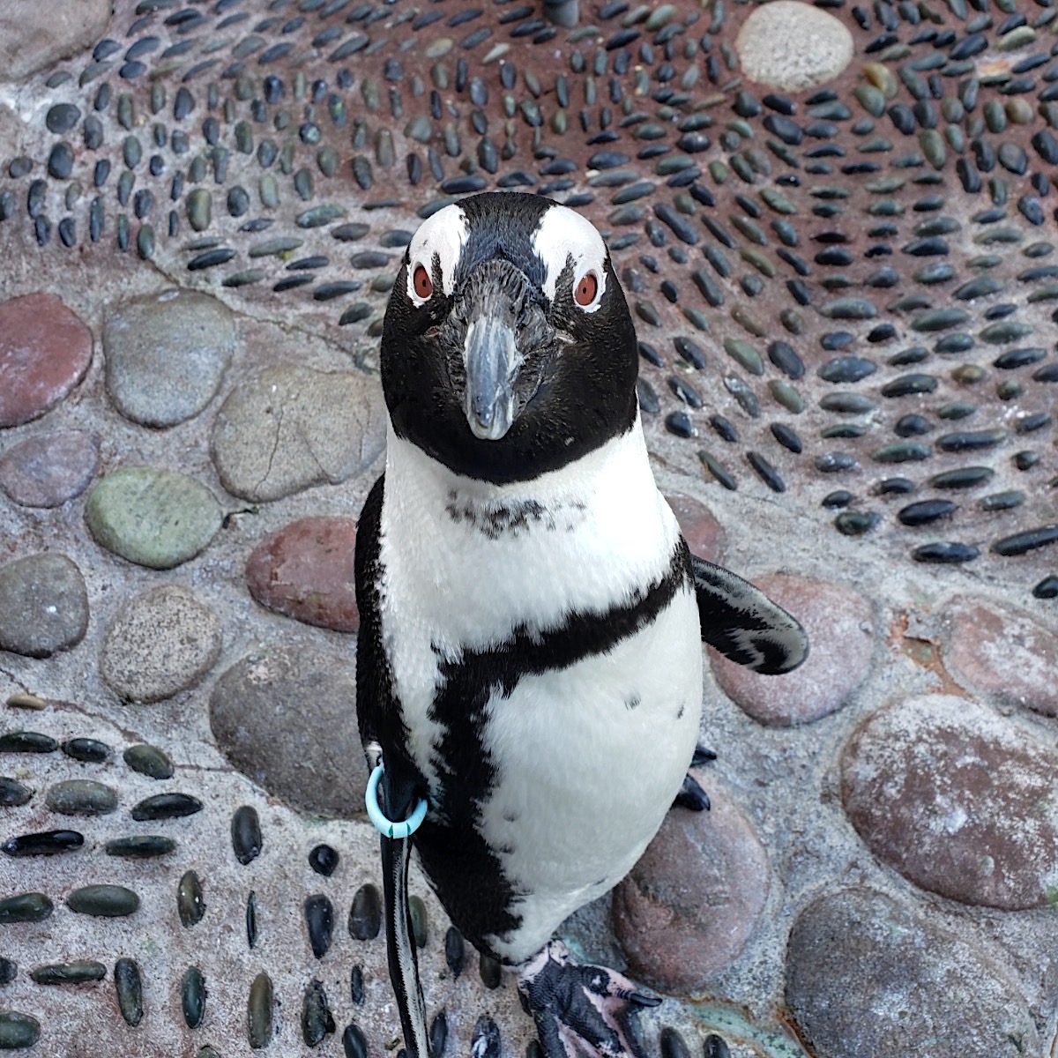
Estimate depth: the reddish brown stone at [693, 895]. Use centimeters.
133.8 centimeters, roughly.
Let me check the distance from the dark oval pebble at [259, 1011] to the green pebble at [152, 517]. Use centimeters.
Around 41.6 centimeters, point to point.
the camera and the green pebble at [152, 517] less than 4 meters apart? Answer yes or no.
Yes.
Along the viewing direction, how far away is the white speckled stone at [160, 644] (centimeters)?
Its depth is about 146.3 centimeters.
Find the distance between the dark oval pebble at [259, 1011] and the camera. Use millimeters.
Roughly 1293 millimeters.
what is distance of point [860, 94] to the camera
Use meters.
About 1.810 meters.
